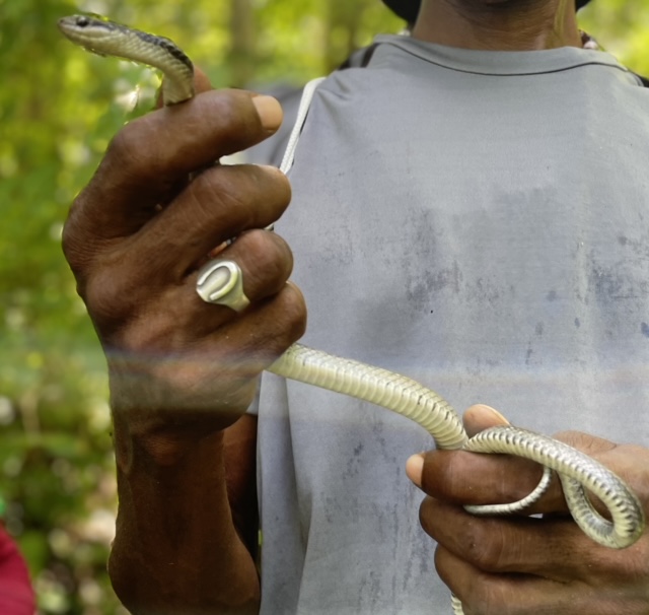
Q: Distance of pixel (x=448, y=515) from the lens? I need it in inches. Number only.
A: 19.9
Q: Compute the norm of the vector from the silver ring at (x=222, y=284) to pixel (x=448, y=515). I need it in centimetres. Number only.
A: 12.2
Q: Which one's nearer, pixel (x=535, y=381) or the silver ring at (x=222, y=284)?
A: silver ring at (x=222, y=284)
